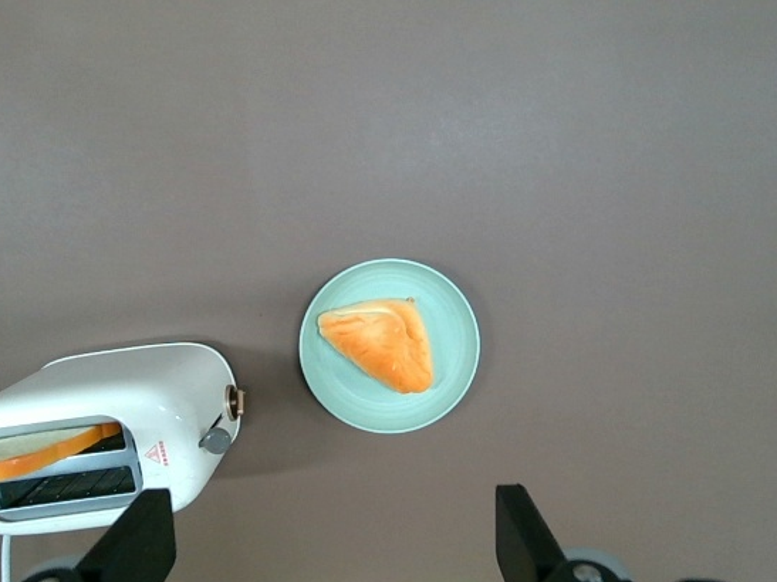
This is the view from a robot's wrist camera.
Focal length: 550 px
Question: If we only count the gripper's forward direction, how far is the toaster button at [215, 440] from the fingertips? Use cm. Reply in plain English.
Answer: Depth-wise, along the approach, the toaster button at [215, 440] lies in front of the fingers by 32.3 cm.

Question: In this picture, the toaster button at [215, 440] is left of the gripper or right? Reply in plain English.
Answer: With respect to the fingers, the toaster button at [215, 440] is located on the left.

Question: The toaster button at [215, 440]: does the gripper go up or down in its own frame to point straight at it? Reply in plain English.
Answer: To aim directly at the toaster button at [215, 440], the end effector must shift, in its own frame, down.

